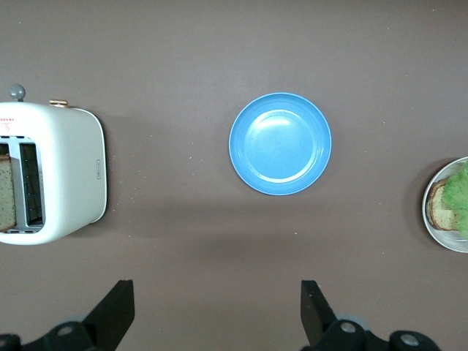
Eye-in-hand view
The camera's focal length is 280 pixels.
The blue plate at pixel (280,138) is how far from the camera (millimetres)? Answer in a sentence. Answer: Looking through the camera, the blue plate at pixel (280,138) is about 560 millimetres away.
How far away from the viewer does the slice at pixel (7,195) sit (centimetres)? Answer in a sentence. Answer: Measured from the camera, the slice at pixel (7,195) is 42 centimetres away.
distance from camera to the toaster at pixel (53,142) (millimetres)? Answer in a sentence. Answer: The range from the camera to the toaster at pixel (53,142) is 421 millimetres.
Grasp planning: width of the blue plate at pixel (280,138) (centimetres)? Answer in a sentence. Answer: In reality, the blue plate at pixel (280,138) is 20 centimetres wide.
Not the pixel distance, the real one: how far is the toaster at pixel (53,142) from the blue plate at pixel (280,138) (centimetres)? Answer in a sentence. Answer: The distance of the toaster at pixel (53,142) from the blue plate at pixel (280,138) is about 39 centimetres.
